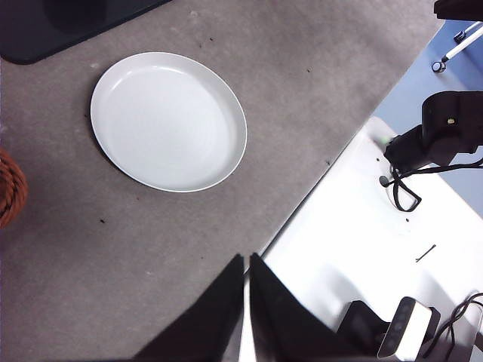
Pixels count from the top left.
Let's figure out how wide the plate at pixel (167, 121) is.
18.8 cm
